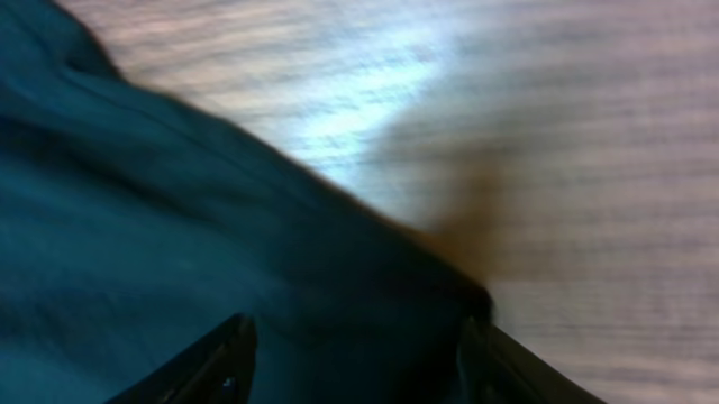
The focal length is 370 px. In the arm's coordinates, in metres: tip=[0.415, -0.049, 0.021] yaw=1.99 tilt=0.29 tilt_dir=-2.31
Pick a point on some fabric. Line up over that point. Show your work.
Fabric: at (171, 230)
Where the gripper would land: (364, 296)
Offset right in the picture ≈ -0.067 m
Offset up in the picture ≈ 0.020 m
Picture right, in the arm's axes = (cos(yaw), sin(yaw)) = (cos(1.99), sin(1.99)) = (-0.407, 0.913)
Picture up, in the arm's axes = (-sin(yaw), cos(yaw)) = (-0.913, -0.407)
Move = offset right × picture right + offset up × picture up = -0.067 × (-0.407, 0.913) + 0.020 × (-0.913, -0.407) = (0.009, -0.069) m
Target = tip + move = (0.415, -0.049) + (0.009, -0.069) = (0.424, -0.118) m
Distance to move = √(0.009² + (-0.069)²) = 0.070 m
Lined up already (within 0.02 m)? 0.070 ≥ 0.02, so no
